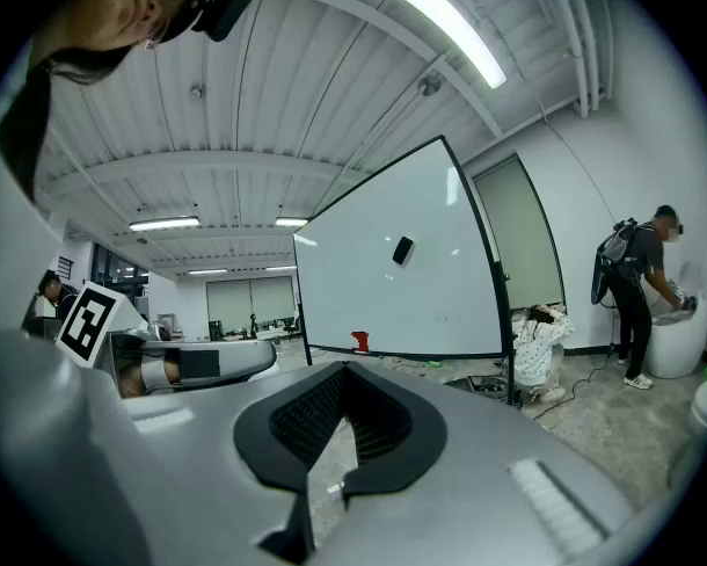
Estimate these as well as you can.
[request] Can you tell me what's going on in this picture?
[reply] A fisheye view past dark gripper jaws shows a white-walled indoor workspace with a large whiteboard, while a person wearing a backpack leans over a white tub on the right.
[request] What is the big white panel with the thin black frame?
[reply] It is a whiteboard.
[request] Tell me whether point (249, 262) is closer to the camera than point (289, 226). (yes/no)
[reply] No
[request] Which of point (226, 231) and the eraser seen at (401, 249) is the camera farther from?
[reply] Point (226, 231)
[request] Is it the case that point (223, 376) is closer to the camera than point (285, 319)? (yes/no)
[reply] Yes
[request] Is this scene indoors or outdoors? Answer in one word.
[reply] Indoors
